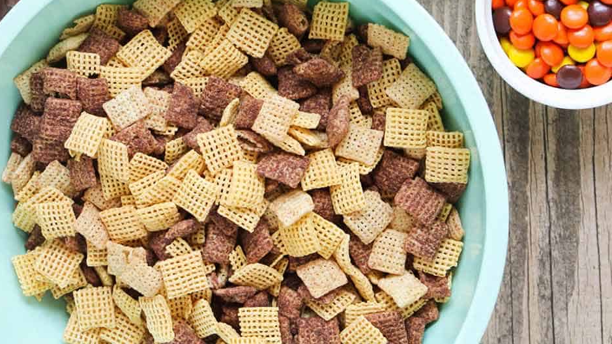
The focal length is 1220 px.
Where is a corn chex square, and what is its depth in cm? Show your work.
Location: (183, 274)
Endpoints: (163, 282), (204, 266)
Size in the image = √((204 − 163)² + (282 − 266)²) = 44 px
True size ≈ 1.9 cm
Distance from the camera = focal length × true size / size in the image = 1220 × 1.9 / 44 = 52.7 cm
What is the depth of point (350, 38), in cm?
56.6
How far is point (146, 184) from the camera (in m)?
0.545
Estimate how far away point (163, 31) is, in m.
0.579
